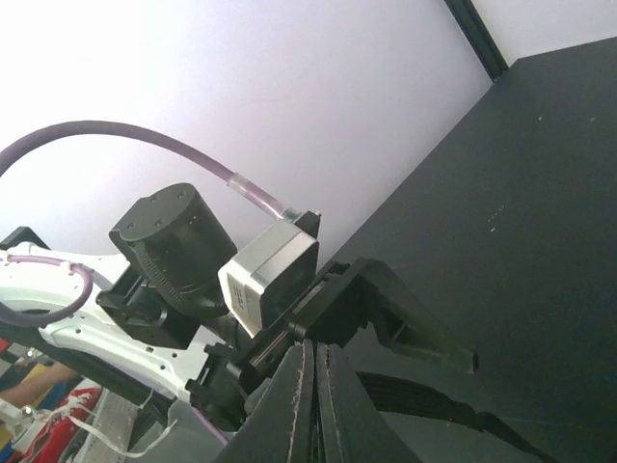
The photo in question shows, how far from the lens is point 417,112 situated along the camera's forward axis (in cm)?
80.5

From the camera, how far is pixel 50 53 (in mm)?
591

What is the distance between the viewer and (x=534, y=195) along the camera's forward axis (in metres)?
0.486

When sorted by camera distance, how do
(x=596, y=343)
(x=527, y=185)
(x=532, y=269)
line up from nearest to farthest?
(x=596, y=343), (x=532, y=269), (x=527, y=185)

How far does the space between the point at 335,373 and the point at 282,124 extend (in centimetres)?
69.7

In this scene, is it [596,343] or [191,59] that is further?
[191,59]

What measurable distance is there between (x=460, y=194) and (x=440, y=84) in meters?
0.331

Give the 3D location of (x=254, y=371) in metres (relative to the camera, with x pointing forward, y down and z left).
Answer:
(0.206, 0.076, 0.027)

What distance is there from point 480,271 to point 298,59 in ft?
1.642

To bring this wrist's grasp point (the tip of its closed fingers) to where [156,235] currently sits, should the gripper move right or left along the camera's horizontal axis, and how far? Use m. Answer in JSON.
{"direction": "left", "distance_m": 0.091}

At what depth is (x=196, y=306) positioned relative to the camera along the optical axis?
0.852 feet

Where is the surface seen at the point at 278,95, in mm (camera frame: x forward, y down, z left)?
(714, -259, 50)

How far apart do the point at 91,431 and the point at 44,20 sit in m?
0.729

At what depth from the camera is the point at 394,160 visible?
818 millimetres

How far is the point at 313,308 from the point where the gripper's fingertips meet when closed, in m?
0.124

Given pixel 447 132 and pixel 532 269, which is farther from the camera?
pixel 447 132

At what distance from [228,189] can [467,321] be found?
481 mm

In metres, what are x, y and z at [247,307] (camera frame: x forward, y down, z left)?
(0.184, 0.036, 0.028)

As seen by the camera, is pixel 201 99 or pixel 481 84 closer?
pixel 201 99

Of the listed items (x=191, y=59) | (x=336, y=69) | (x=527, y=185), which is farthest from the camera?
(x=336, y=69)

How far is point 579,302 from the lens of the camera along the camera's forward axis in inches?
14.00

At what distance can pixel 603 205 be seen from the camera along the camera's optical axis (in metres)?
0.406

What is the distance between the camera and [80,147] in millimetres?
629

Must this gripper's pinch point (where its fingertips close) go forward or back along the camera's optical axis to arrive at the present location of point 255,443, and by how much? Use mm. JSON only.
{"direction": "back", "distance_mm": 40}

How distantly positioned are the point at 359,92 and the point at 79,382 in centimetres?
87.9

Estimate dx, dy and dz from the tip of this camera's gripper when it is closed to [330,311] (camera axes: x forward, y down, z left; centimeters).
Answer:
(12.3, 1.2, -1.2)

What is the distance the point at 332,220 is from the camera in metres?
0.813
